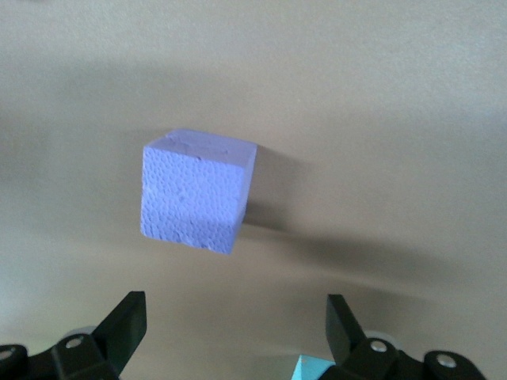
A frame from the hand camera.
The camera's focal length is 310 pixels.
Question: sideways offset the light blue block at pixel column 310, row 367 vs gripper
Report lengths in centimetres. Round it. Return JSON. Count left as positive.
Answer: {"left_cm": -6}

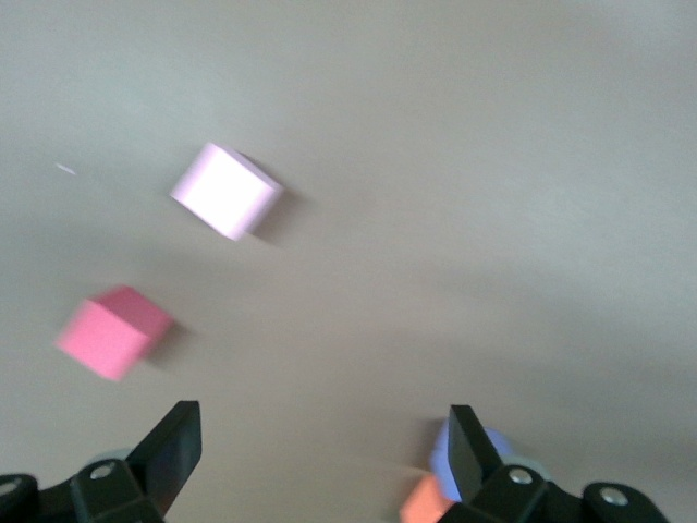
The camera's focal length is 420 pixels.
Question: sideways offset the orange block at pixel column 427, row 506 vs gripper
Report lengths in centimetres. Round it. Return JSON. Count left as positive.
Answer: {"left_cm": -9}

